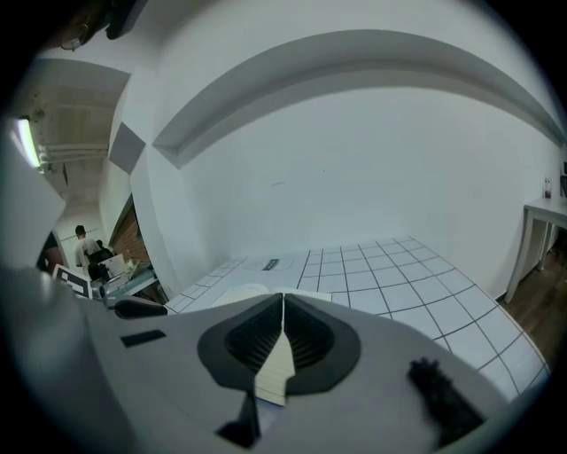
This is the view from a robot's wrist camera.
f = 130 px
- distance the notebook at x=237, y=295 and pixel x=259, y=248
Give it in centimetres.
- 28.2 centimeters
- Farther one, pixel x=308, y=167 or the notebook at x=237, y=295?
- pixel x=308, y=167
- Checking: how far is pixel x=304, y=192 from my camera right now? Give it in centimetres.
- 47.5 centimeters
